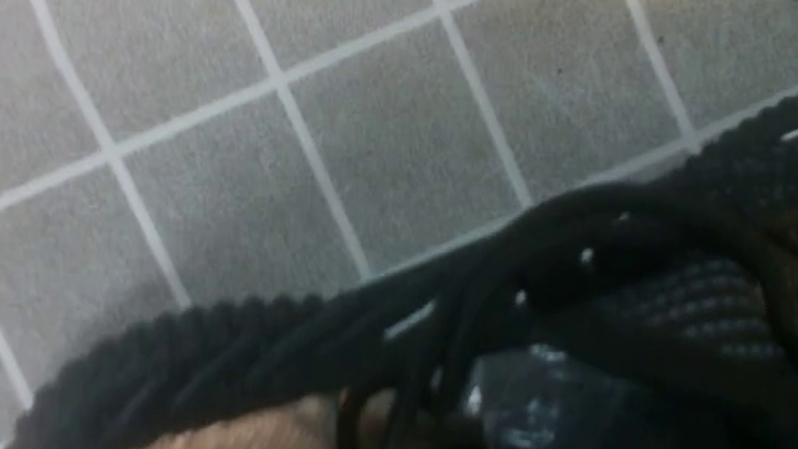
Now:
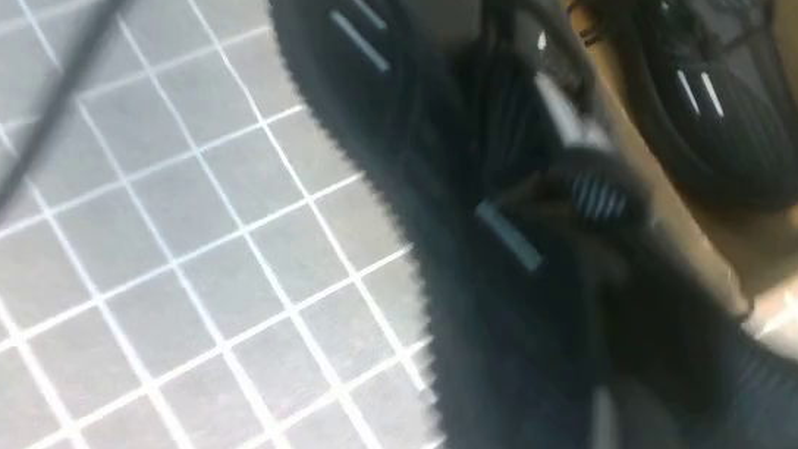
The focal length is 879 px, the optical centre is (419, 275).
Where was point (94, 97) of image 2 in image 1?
out of view
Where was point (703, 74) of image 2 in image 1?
out of view
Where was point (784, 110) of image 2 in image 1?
out of view
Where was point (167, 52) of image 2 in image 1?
out of view
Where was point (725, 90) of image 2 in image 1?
out of view
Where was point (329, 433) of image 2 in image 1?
out of view
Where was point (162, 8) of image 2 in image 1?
out of view
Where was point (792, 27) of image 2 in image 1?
out of view
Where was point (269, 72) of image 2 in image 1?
out of view
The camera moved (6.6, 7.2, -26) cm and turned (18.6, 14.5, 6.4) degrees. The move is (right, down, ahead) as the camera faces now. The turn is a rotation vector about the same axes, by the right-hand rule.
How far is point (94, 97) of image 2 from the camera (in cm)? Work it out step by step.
In image 1: out of view, so can't triangulate
Depth by eye ≈ 44.4 cm
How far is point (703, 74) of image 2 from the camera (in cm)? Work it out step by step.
In image 1: out of view, so can't triangulate
Depth by eye ≈ 48.7 cm
